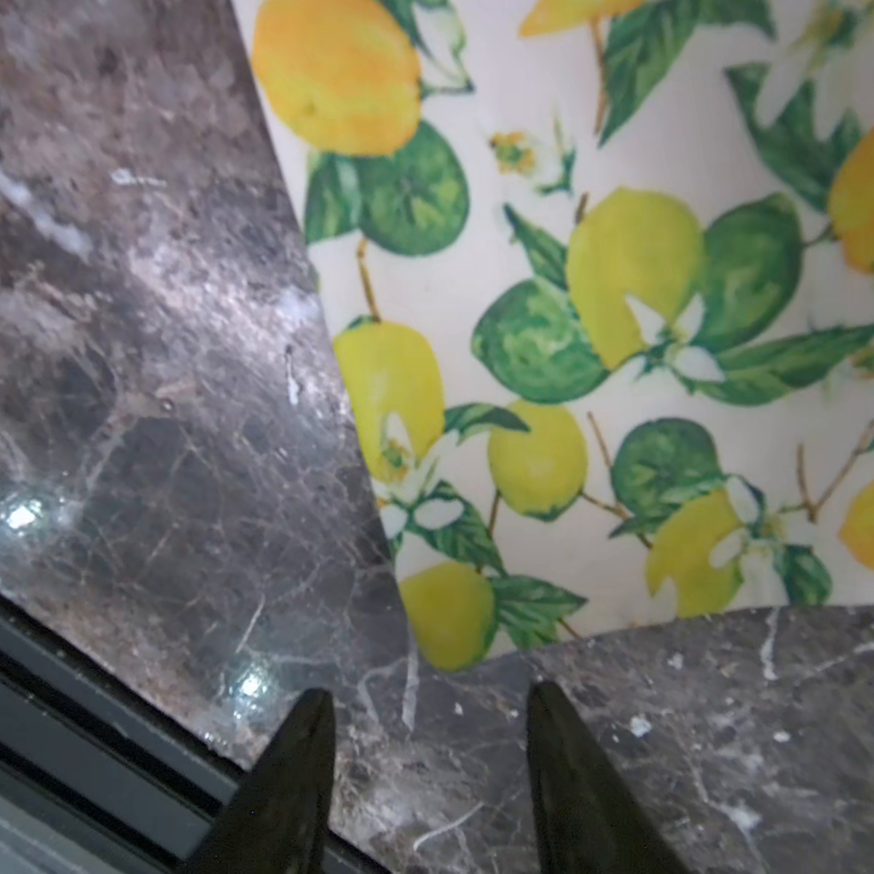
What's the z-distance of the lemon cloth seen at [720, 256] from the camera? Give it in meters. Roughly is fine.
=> 0.08 meters
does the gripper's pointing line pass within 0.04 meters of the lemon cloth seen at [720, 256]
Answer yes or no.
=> no
